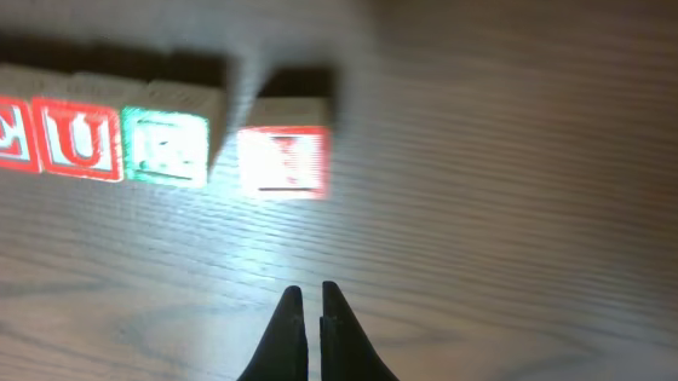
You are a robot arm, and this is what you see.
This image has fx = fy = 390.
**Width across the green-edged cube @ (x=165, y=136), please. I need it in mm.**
30 mm

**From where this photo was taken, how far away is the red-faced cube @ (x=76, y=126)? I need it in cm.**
13.7 cm

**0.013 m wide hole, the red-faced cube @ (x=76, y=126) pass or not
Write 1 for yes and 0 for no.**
0

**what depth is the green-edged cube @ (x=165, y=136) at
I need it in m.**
0.138 m

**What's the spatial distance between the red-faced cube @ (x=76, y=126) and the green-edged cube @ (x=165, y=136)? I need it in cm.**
3.1 cm

